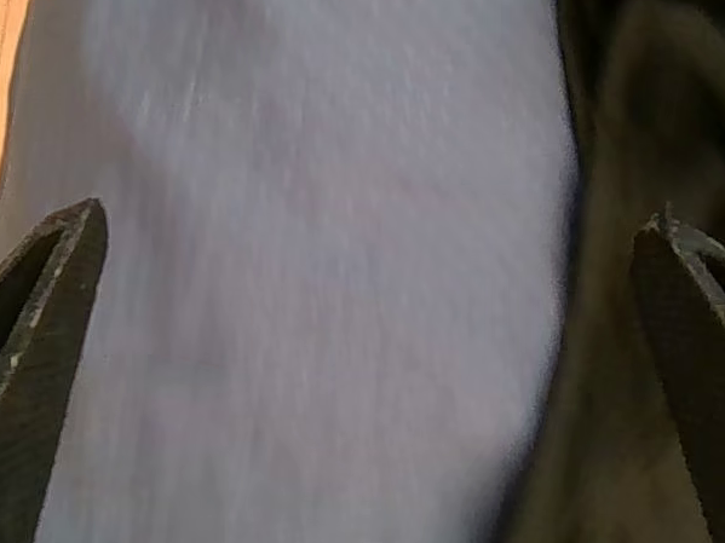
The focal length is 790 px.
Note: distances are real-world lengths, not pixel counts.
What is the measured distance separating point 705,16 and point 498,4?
7.1cm

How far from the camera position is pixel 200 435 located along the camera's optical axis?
0.217 m

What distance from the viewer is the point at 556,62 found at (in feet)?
0.845

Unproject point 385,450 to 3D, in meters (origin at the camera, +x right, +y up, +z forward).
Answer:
(0.006, -0.052, 0.232)

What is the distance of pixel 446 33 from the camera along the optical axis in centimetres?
24.2

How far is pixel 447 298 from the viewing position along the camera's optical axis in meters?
0.236

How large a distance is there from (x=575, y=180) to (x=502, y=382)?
0.230 feet

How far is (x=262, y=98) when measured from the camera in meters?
0.217

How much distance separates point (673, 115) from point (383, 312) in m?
0.120

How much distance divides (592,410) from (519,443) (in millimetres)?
25

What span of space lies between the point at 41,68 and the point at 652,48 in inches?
7.38

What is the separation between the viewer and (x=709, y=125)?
26.7 centimetres

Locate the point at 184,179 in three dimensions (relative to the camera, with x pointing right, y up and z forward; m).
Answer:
(-0.048, 0.025, 0.207)

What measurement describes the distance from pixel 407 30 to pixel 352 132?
1.44 inches

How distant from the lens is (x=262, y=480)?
0.225 metres

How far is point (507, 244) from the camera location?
245 millimetres

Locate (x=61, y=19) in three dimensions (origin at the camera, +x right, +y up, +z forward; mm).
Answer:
(-77, 64, 193)

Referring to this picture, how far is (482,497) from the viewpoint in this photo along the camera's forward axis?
0.786ft
